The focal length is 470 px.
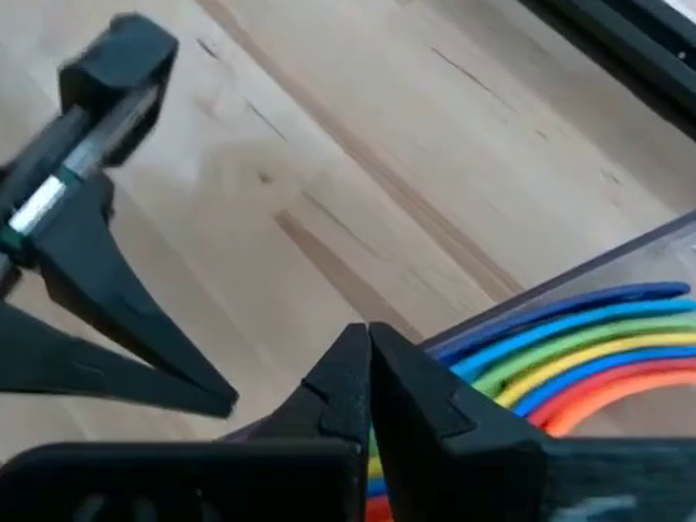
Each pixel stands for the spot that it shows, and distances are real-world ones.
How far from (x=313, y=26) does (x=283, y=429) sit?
0.665 feet

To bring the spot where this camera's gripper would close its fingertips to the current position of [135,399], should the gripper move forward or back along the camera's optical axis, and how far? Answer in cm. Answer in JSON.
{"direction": "forward", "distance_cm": 2.1}

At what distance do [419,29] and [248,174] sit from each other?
0.10 meters

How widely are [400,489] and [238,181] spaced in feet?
0.54

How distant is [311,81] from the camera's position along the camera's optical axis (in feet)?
0.70

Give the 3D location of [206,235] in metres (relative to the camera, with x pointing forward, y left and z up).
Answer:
(0.213, 0.065, 0.012)

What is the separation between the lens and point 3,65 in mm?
243

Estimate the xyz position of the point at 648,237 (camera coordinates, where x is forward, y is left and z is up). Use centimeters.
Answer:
(18.3, -11.4, 0.9)

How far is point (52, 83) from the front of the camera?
23.6 centimetres

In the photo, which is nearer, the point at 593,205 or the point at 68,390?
the point at 68,390

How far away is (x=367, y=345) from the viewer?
0.09 meters

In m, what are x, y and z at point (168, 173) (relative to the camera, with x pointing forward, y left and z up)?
(0.219, 0.085, 0.042)

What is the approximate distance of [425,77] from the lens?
0.20 m

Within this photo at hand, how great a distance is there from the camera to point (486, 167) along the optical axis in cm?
19.6

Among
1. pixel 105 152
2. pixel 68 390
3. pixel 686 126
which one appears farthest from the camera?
pixel 686 126

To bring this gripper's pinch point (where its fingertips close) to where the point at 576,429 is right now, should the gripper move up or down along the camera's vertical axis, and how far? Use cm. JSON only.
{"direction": "down", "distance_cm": 4.4}

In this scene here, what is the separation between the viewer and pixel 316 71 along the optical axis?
0.21m

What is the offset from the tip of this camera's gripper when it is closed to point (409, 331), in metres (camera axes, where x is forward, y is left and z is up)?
(0.084, -0.019, -0.010)

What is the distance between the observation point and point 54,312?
8.69 inches

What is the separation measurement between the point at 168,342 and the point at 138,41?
0.305ft

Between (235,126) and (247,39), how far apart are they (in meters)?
0.04

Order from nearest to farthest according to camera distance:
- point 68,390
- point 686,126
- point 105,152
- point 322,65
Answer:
point 68,390 → point 105,152 → point 686,126 → point 322,65

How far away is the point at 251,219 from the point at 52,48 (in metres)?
0.15

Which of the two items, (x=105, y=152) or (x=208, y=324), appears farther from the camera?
(x=208, y=324)

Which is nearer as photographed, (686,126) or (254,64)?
(686,126)

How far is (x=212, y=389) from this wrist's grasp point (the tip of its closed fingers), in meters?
0.06

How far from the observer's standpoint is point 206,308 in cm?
20.9
